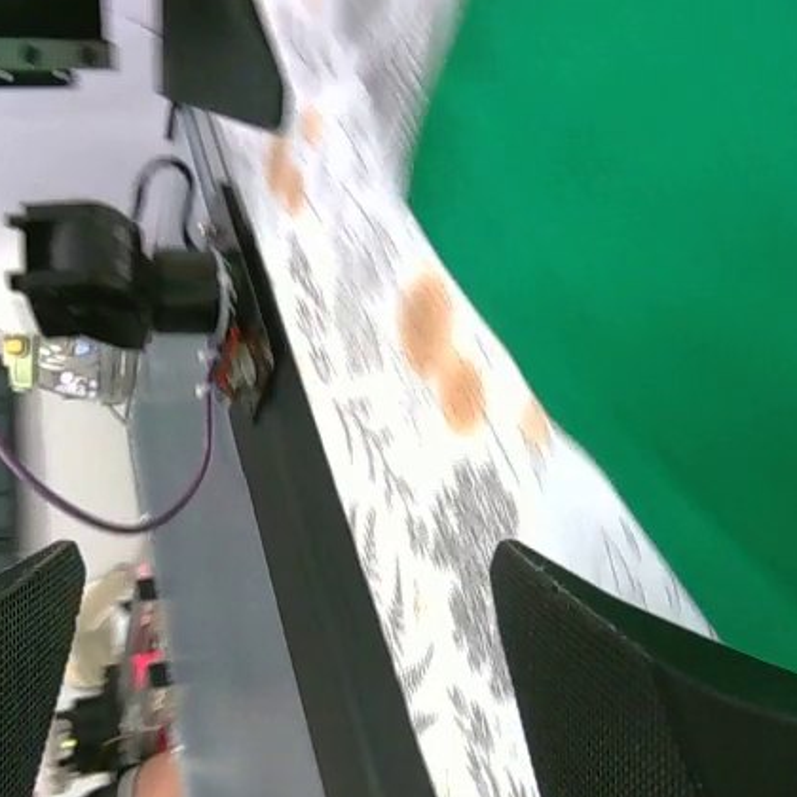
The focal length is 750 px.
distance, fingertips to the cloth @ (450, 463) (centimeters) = 15.3
